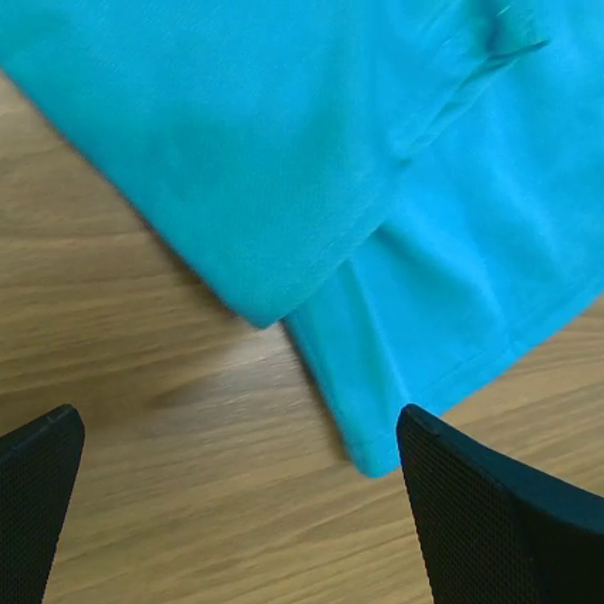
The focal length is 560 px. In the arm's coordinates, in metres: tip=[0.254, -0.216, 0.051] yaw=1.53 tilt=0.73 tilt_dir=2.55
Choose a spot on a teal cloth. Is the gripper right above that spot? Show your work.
Teal cloth: at (395, 178)
Spot straight below the gripper: (191, 376)
Offset right in the picture ~ 0.068 m
Offset up in the picture ~ 0.063 m
Picture right, in the arm's axes = (cos(yaw), sin(yaw)) = (cos(1.53), sin(1.53)) = (0.041, 0.999)
Picture up, in the arm's axes = (-sin(yaw), cos(yaw)) = (-0.999, 0.041)
Move = offset right * picture right + offset up * picture up = 0.068 * (0.041, 0.999) + 0.063 * (-0.999, 0.041) = (-0.060, 0.071) m
Goal = tip + move = (0.254, -0.216) + (-0.060, 0.071) = (0.194, -0.145) m
Distance to move = sqrt((-0.060)**2 + 0.071**2) = 0.093 m
Lined up (within 0.02 m)? 0.093 >= 0.02, so no
